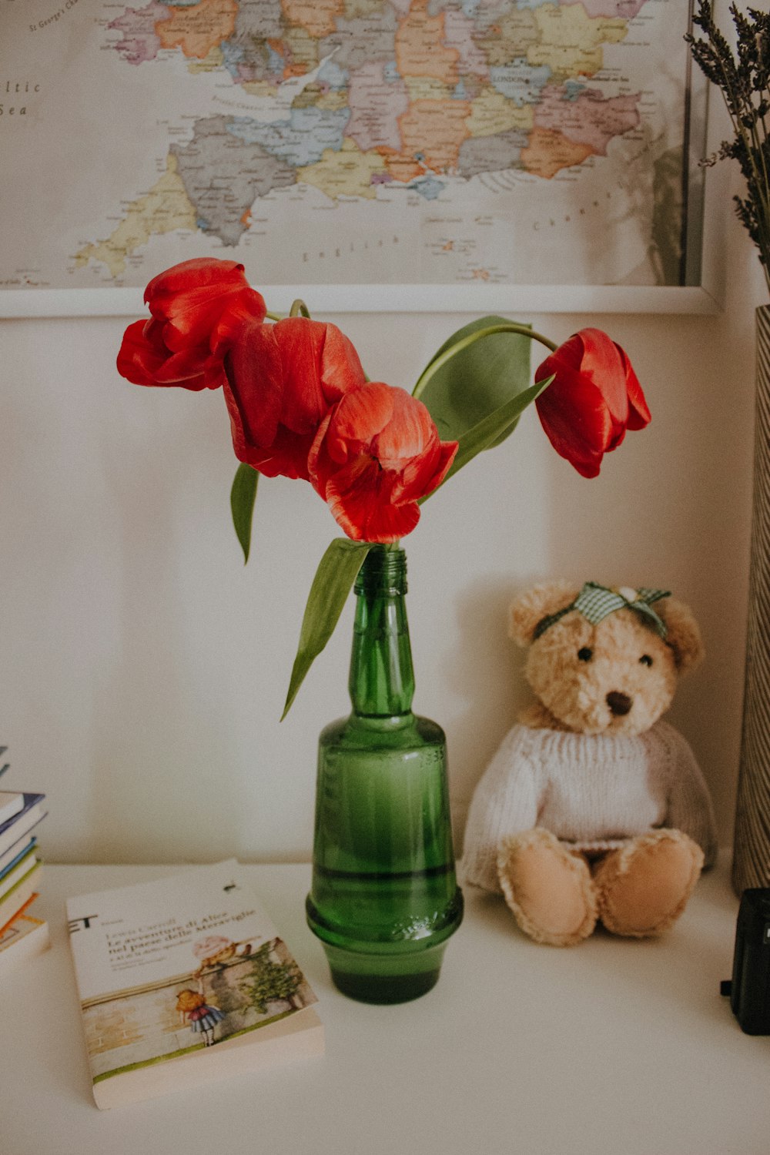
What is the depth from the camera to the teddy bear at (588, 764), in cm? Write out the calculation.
Opposite edges: (588, 583), (588, 936)
Physical size parallel to the image plane ≈ 36.4 cm
Size in pixels = 936 - 583 = 353 px
Focal length ≈ 810 px
Distance = focal length × physical size / size in pixels = 810 × 36.4 / 353 = 83.5 cm
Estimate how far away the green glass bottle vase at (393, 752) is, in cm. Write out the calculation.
Opposite edges: (384, 546), (384, 1004)
Physical size parallel to the image plane ≈ 37.9 cm
Size in pixels = 1004 - 546 = 458 px
Distance = focal length × physical size / size in pixels = 810 × 37.9 / 458 = 67.0 cm
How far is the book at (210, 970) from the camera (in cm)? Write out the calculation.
Opposite edges: (87, 1053), (316, 999)
Physical size parallel to the image plane ≈ 19.5 cm
Size in pixels = √((316 - 87)² + (1053 - 999)²) = 235 px
Distance = focal length × physical size / size in pixels = 810 × 19.5 / 235 = 67.2 cm
